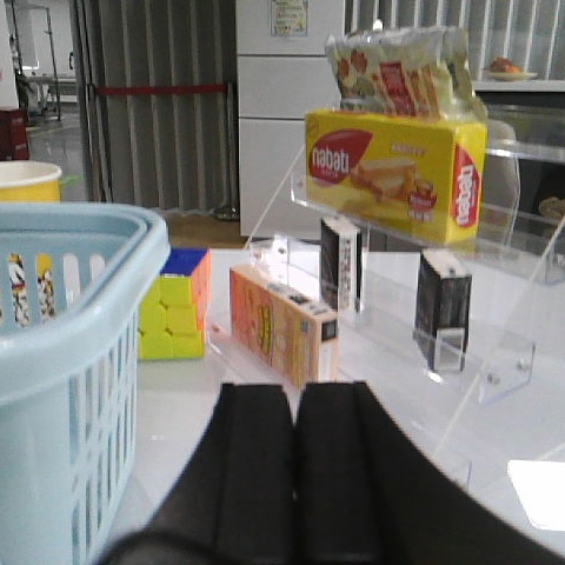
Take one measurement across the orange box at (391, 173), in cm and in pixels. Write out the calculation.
Physical span: about 9.5 cm
Edges: (387, 227), (397, 117)
Apparent span = sqrt((397 - 387)^2 + (227 - 117)^2) = 110 px
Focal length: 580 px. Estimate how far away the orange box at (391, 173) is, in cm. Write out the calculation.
Depth = focal length * physical span / apparent span = 580 * 9.5 / 110 = 50.1 cm
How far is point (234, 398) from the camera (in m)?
0.10
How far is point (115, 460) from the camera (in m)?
0.37
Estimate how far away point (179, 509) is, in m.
0.08
